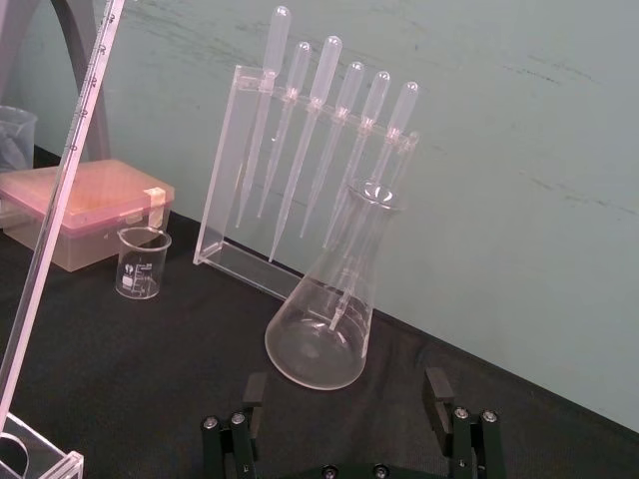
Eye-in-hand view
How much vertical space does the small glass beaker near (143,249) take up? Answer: I'd say 5.0 centimetres.
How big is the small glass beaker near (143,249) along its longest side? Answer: Probably 6.0 centimetres.
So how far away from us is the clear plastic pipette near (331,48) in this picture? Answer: It's 30.6 centimetres away.
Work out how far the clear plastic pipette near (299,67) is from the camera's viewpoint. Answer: About 32.3 centimetres from the camera.
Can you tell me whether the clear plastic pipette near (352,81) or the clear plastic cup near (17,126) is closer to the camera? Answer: The clear plastic pipette is closer to the camera.
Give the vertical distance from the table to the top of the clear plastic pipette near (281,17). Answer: Its top is 23.5 centimetres up.
